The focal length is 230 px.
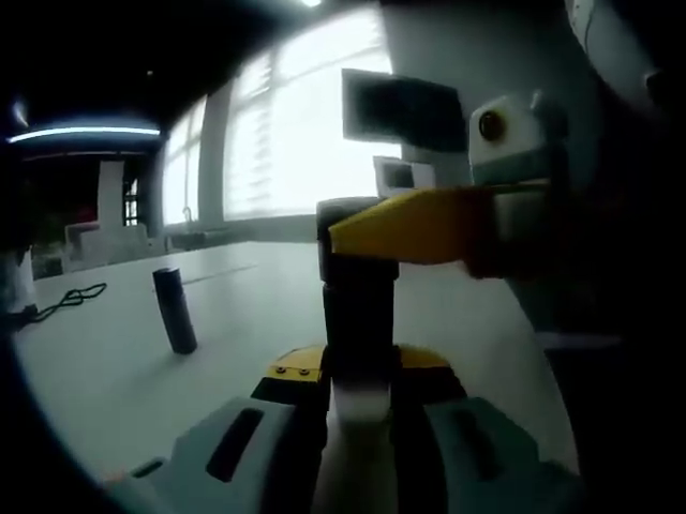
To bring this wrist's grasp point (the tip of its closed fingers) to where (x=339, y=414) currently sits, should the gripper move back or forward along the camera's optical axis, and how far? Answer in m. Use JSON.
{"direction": "back", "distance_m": 0.022}

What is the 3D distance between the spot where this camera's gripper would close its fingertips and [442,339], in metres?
0.120

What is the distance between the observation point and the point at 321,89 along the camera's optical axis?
140.7 centimetres

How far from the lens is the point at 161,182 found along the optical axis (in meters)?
2.974

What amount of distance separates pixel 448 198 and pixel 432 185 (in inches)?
44.36

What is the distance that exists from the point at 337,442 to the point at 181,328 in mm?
165

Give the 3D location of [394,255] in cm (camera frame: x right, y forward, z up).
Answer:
(1.4, 6.8, -0.2)

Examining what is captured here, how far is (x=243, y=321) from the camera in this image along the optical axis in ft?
0.806

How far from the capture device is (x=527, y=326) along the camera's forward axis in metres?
0.182

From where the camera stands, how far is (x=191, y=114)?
7.932 ft

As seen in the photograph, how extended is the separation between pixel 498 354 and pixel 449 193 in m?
0.168

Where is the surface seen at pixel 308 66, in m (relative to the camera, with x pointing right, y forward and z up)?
(-0.349, 1.436, 1.530)

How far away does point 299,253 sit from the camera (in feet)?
2.581

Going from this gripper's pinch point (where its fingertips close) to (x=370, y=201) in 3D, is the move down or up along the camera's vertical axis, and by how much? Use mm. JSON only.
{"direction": "up", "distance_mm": 69}

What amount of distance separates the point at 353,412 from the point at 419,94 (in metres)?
1.181

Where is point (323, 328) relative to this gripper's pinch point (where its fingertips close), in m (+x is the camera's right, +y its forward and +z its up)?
(-0.026, 0.112, -0.036)

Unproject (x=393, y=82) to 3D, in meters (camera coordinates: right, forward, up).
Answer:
(0.207, 0.840, 0.774)

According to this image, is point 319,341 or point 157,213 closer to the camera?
point 319,341

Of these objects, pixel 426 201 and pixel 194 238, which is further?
pixel 194 238

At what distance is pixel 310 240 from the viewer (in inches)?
62.41

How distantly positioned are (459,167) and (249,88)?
218.3cm

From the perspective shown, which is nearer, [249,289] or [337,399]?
[337,399]

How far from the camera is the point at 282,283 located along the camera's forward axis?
1.361 feet

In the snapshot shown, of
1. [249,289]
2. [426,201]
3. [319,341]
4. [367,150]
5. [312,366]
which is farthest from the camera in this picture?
[367,150]

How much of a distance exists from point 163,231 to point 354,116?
12.978ft

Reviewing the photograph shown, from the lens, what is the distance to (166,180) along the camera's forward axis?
2.832 metres

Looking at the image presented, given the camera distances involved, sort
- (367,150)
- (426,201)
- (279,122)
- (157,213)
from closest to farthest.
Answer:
(426,201) → (367,150) → (279,122) → (157,213)
